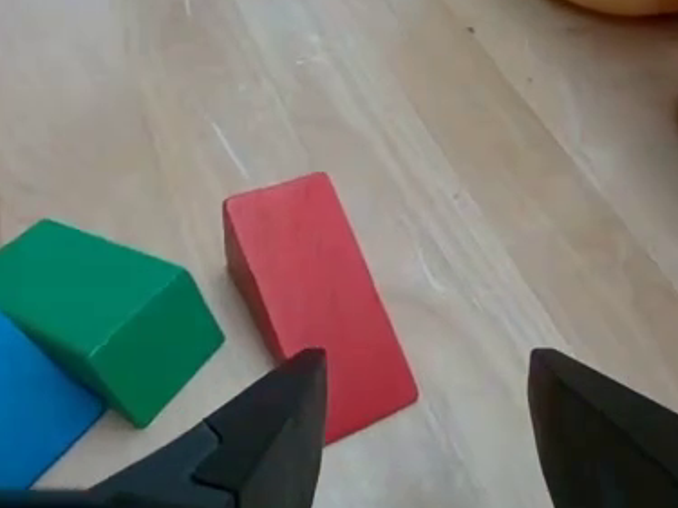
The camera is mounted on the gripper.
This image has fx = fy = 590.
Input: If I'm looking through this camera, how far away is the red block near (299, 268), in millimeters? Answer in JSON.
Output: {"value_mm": 147}
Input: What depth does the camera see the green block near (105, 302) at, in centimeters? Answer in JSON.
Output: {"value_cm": 13.0}
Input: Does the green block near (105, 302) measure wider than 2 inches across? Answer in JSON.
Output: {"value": false}
